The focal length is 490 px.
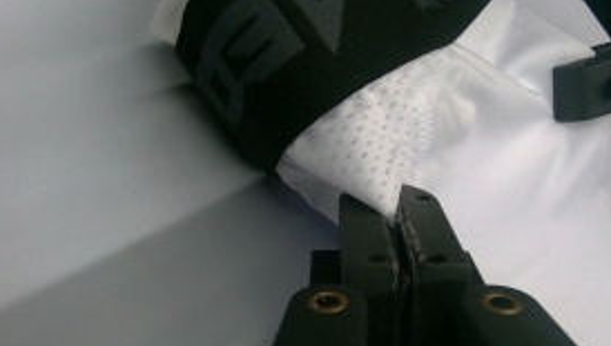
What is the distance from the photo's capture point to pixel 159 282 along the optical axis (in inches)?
4.08

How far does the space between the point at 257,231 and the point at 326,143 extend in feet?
0.114

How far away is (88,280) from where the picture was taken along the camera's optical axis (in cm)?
9.7

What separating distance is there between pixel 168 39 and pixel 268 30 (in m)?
0.040

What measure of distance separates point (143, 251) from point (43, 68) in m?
0.049

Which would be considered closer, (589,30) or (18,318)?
(18,318)

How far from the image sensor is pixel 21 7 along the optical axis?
0.399 ft

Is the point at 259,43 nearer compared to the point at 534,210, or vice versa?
the point at 259,43

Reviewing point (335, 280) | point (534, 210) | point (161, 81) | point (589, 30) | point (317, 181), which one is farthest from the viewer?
point (589, 30)

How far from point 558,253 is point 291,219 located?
0.143 metres

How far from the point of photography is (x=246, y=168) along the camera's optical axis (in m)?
0.113

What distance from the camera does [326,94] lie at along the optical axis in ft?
0.318

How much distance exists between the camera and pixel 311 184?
0.357 ft

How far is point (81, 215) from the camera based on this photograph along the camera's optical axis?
10.2 centimetres

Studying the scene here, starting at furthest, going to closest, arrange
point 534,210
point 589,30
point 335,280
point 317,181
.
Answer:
point 589,30 → point 534,210 → point 317,181 → point 335,280

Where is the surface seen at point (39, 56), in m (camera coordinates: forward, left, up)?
(0.117, 0.061, 0.027)

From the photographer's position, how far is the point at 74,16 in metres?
0.128

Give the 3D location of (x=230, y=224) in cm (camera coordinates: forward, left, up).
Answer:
(11.9, 1.8, -1.3)

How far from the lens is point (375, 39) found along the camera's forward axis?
0.357 ft

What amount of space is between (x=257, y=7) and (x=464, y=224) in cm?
11.5

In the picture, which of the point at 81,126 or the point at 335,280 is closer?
the point at 335,280

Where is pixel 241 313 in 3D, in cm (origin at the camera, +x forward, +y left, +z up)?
(11.0, 1.4, -3.2)

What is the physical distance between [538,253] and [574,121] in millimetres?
58
